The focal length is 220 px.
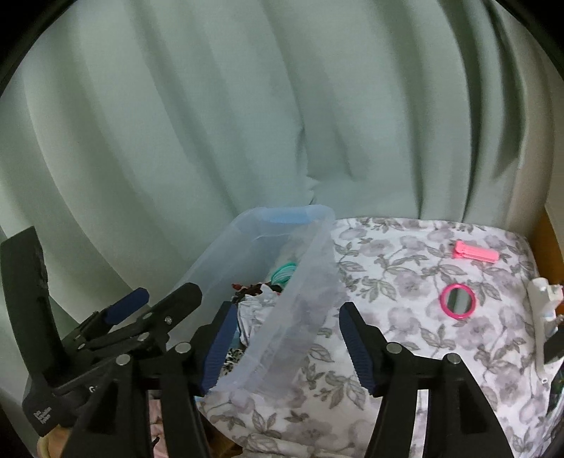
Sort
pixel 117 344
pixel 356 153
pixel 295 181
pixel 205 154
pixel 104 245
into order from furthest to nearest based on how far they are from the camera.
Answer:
pixel 295 181
pixel 205 154
pixel 356 153
pixel 104 245
pixel 117 344

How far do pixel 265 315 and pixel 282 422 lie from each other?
17.6 centimetres

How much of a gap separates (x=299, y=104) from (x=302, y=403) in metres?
0.55

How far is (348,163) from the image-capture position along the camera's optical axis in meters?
0.43

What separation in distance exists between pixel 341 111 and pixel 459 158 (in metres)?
0.24

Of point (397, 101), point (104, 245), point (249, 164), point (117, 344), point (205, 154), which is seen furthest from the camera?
point (249, 164)

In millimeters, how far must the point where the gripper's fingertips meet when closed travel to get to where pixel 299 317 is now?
163

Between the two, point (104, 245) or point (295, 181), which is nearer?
point (104, 245)

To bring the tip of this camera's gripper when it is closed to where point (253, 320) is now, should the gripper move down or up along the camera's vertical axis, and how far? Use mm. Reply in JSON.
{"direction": "down", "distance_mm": 66}

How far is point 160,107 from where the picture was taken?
27.8 centimetres

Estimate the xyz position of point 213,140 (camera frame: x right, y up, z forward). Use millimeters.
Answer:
(-168, 250, 437)

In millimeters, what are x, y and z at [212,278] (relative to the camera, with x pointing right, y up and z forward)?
(-133, -56, 375)

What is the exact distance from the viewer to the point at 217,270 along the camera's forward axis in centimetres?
38.4

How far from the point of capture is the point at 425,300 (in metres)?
0.31

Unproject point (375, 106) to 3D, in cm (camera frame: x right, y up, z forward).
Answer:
(16.6, 26.3, 31.3)

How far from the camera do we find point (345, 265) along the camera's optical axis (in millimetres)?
449

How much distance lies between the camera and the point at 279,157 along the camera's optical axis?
18.54 inches

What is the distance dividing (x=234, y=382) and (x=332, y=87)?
17.91 inches

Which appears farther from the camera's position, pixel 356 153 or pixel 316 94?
pixel 356 153

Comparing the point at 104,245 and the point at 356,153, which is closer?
the point at 104,245

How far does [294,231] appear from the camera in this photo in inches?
15.82

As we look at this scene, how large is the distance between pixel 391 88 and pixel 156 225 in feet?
1.70

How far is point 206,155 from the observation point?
0.43 m

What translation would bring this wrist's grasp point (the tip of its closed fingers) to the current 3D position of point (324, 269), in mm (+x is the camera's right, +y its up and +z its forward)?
(57, 4, 199)

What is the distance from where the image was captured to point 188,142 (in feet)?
1.18

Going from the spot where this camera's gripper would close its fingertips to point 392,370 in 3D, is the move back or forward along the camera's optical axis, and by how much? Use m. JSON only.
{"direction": "back", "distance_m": 0.068}
